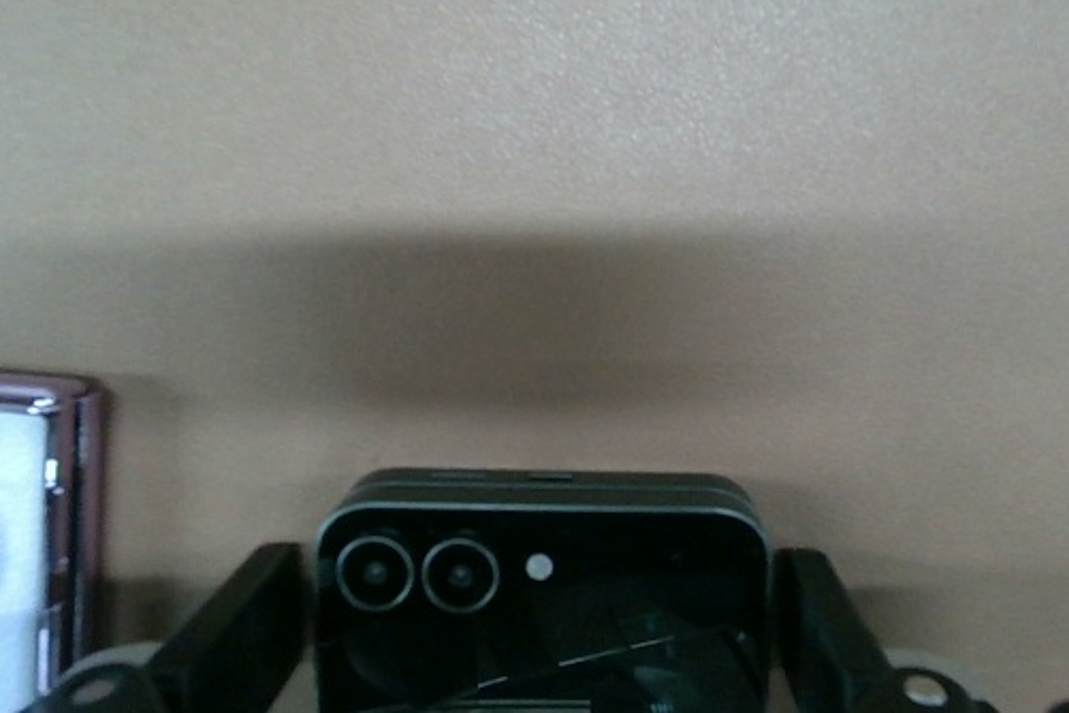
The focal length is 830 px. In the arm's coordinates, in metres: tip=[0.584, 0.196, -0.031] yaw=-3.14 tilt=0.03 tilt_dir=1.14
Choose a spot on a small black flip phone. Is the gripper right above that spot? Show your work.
Small black flip phone: at (547, 626)
Going straight down, the gripper lands at: (543, 565)
Gap right in the image ~ 0.003 m
Gap up in the image ~ 0.008 m (as if seen from straight overhead; perspective puts the point's pixel below the landing spot)
Image right, in the arm's axes = (cos(yaw), sin(yaw)) = (cos(-3.14), sin(-3.14)) = (-1.000, -0.002)
Image up, in the arm's axes = (-sin(yaw), cos(yaw)) = (0.002, -1.000)
Move = gap right * image right + gap up * image up = 0.003 * (-1.000, -0.002) + 0.008 * (0.002, -1.000) = (-0.003, -0.008) m
Target = tip + move = (0.584, 0.196) + (-0.003, -0.008) = (0.581, 0.188) m
Length of the move = sqrt((-0.003)**2 + (-0.008)**2) = 0.009 m
Lined up (within 0.02 m)? 0.009 < 0.02, so yes
